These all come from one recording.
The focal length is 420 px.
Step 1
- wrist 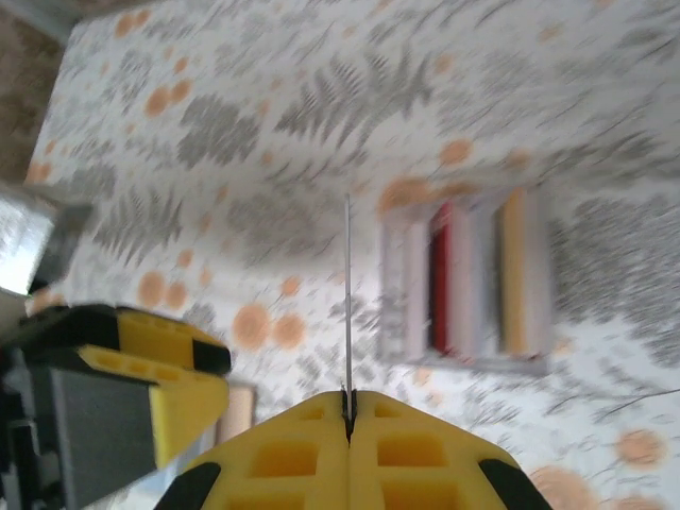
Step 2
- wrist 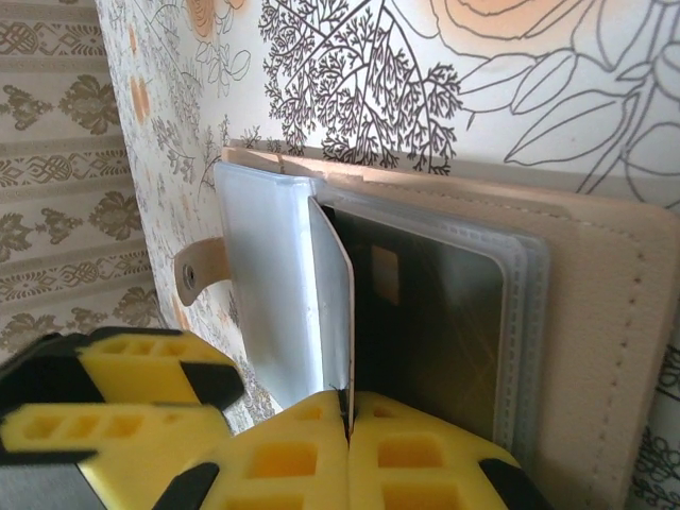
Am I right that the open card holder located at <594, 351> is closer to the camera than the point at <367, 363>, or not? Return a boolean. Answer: true
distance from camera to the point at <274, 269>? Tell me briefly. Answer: 14.7 centimetres.
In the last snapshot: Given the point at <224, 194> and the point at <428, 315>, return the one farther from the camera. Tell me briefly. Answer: That would be the point at <224, 194>.
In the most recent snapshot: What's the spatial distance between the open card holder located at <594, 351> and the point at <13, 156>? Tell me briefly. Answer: It's about 60.1 centimetres.
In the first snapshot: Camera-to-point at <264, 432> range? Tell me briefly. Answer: 7.1 centimetres or so.
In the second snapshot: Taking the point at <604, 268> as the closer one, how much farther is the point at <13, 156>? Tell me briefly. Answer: 41.9 centimetres farther.
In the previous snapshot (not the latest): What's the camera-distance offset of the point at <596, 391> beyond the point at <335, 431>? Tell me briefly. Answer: Looks like 17.3 centimetres.
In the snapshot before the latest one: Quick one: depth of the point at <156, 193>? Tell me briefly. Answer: 47.6 centimetres.
